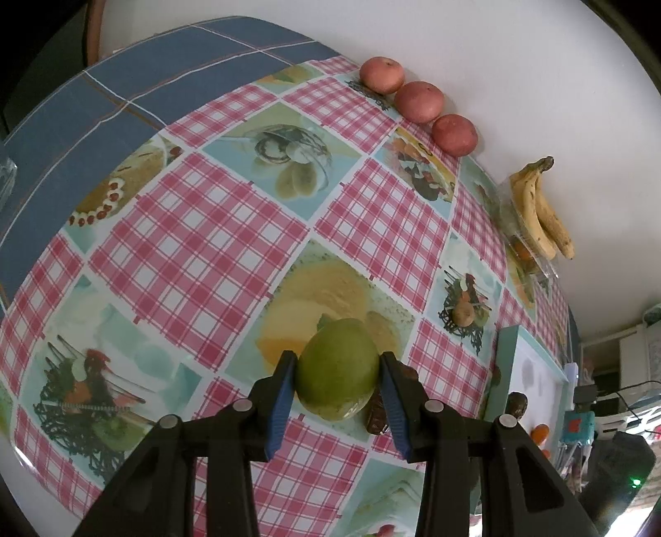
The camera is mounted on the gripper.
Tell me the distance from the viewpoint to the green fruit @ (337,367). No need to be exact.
Around 106 millimeters.
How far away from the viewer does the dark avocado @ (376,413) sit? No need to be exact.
Around 161 millimeters.
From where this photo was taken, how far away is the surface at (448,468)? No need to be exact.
Around 49 millimeters.
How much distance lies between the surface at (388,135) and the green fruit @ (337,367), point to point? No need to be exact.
Around 293 millimeters.
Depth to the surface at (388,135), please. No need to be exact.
Around 274 millimeters.
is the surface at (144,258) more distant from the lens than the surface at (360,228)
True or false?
False.
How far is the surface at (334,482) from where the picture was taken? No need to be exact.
Around 146 millimeters.
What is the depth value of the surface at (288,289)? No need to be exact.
Around 174 millimeters.
